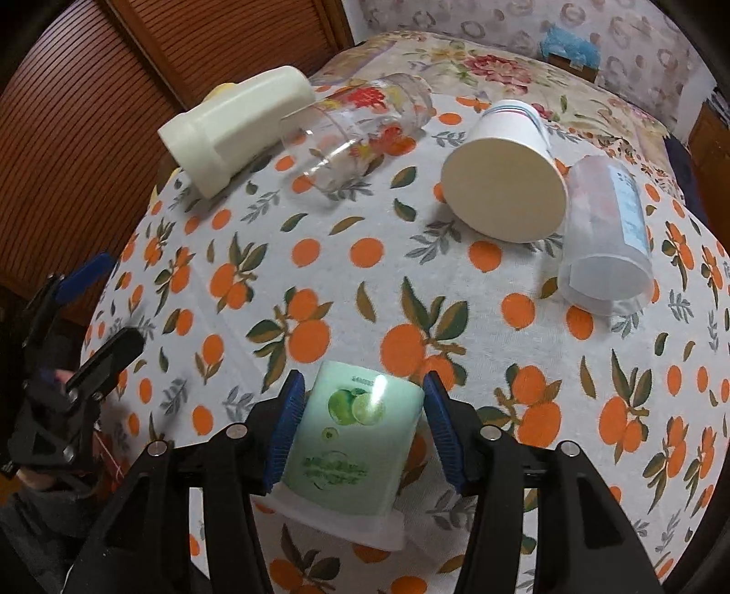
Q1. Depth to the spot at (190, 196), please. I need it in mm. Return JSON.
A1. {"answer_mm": 248}

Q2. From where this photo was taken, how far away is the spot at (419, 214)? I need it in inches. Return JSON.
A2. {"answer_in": 6.8}

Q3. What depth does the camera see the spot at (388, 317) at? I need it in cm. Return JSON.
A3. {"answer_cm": 15.6}

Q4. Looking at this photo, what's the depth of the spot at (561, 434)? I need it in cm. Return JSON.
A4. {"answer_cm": 11.1}

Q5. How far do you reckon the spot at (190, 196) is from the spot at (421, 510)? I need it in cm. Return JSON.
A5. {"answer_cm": 34.3}

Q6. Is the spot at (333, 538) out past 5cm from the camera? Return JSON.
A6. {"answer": true}

